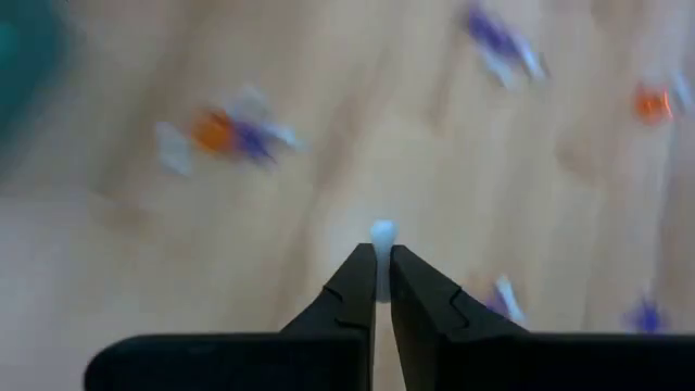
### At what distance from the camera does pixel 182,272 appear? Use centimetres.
18.8

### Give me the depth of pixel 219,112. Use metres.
0.206

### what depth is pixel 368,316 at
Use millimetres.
64

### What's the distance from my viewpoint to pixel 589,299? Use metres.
0.229

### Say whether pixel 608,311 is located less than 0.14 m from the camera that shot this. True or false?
False.

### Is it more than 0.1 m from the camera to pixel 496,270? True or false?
True.

